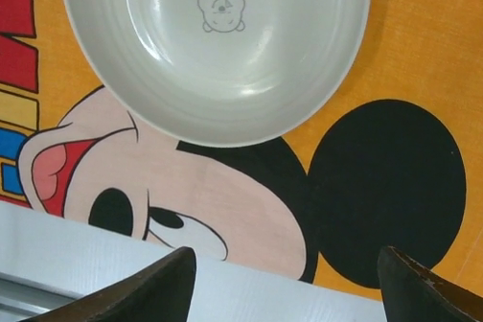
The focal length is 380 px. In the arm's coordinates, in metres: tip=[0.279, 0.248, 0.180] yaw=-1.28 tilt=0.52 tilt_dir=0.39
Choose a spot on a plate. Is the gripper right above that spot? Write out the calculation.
Plate: pixel (223, 56)
Where the gripper would land: (300, 156)
Error right in the image ≈ -0.057 m
Error up in the image ≈ 0.075 m
Image right, in the arm's axes = (cos(yaw), sin(yaw)) = (cos(-1.28), sin(-1.28)) = (0.287, -0.958)
Image up, in the arm's axes = (-sin(yaw), cos(yaw)) = (0.958, 0.287)
Move = error right × image right + error up × image up = -0.057 × (0.287, -0.958) + 0.075 × (0.958, 0.287) = (0.055, 0.076) m
New position = tip + move = (0.279, 0.248) + (0.055, 0.076) = (0.334, 0.324) m
Length of the move = √(0.055² + 0.076²) = 0.094 m
Lined up (within 0.02 m)? 0.094 ≥ 0.02, so no
